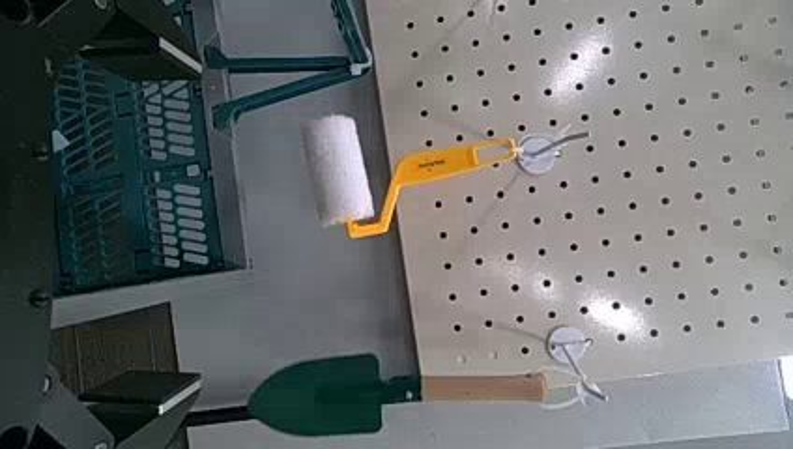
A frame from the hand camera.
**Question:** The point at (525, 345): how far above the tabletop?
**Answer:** About 31 mm.

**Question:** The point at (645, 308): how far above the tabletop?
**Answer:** About 31 mm.

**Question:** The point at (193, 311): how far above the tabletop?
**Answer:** About 0 mm.

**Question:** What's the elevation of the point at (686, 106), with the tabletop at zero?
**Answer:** About 32 mm.

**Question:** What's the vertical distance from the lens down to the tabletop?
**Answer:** About 412 mm.

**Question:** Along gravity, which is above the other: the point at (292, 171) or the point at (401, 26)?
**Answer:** The point at (401, 26).

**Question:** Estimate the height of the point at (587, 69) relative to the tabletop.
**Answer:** About 32 mm.

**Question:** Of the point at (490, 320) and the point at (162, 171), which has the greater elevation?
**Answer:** The point at (162, 171).

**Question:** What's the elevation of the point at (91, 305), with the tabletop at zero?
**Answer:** About 249 mm.

